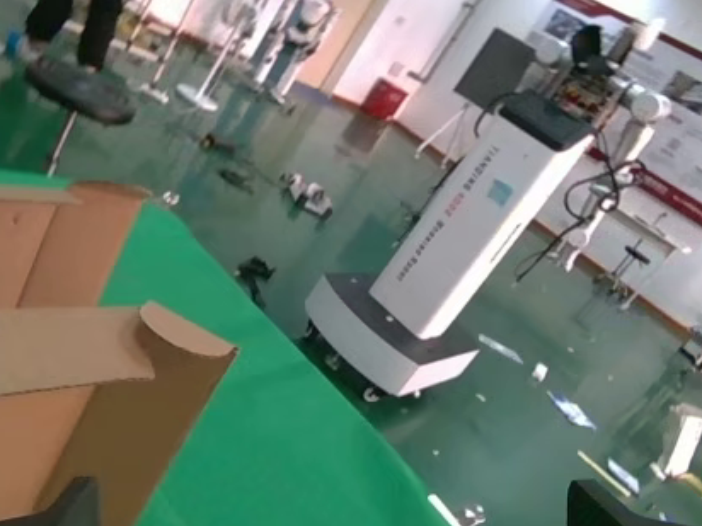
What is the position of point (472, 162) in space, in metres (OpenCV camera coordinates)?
(0.435, -0.365, 2.448)

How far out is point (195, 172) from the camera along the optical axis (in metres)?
3.658

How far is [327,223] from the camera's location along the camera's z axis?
4236mm

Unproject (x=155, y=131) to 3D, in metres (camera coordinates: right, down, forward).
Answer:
(-1.153, -0.775, 3.818)

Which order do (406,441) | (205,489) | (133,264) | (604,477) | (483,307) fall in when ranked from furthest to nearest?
1. (483,307)
2. (604,477)
3. (406,441)
4. (133,264)
5. (205,489)

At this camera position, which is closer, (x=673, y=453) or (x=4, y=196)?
(x=4, y=196)

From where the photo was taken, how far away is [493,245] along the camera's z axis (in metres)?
2.467

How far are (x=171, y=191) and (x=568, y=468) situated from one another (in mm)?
2226

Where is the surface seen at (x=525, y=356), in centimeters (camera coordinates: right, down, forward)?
(101.2, 54.2, 407.9)

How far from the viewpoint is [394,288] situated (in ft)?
8.538

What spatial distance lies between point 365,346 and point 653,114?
131.7cm

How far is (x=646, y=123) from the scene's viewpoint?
2501 mm

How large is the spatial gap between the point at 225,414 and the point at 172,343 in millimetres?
428

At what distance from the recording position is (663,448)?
13.347 feet

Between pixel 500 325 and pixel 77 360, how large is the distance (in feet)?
13.707

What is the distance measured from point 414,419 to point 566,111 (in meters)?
1.283

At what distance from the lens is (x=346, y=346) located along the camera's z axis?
2.433 meters

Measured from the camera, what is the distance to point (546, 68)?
259.3 cm

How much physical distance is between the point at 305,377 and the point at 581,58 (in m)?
2.130

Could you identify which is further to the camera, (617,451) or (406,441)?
(617,451)

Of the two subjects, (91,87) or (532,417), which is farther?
(532,417)

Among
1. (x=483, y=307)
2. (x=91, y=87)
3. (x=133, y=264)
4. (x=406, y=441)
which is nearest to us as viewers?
(x=133, y=264)

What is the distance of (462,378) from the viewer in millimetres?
3269
